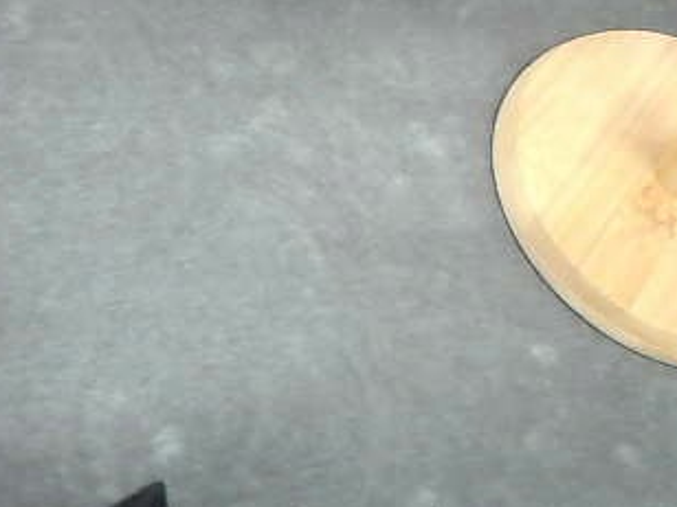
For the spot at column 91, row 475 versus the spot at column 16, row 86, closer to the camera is the spot at column 91, row 475.
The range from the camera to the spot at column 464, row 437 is 31.5cm.
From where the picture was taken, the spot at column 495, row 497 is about 30.7cm away.
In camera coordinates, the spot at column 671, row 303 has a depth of 34.4cm.
